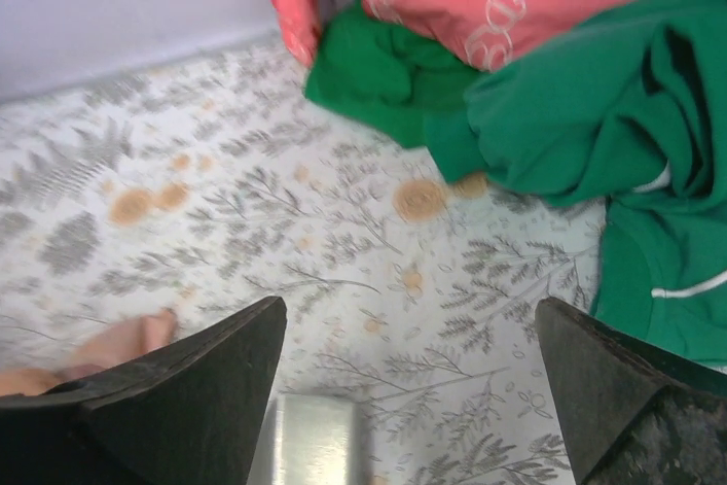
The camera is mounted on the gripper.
Q: Suppose a detector swapped the horizontal pixel positions of the hoodie at x=713, y=154 and the scoop at x=306, y=443, with x growing rightward. Would the x-value it gives the scoop at x=306, y=443 be too small or too large?
A: too small B: too large
A: B: too large
Q: If the scoop at x=306, y=443 started tipping sideways toward the hoodie at x=713, y=154, which side of the scoop at x=306, y=443, left or right as the camera sees it, would need a brace?
A: left B: right
A: B: right
Q: If a horizontal line sweeps up the photo from its bottom edge, which would it touch first, the hoodie at x=713, y=154 or the scoop at x=306, y=443?
A: the hoodie B: the scoop
A: B: the scoop
Q: If a horizontal line sweeps down the photo from its top edge, which would it touch first, the hoodie at x=713, y=154 or the scoop at x=306, y=443?
A: the hoodie B: the scoop
A: A: the hoodie
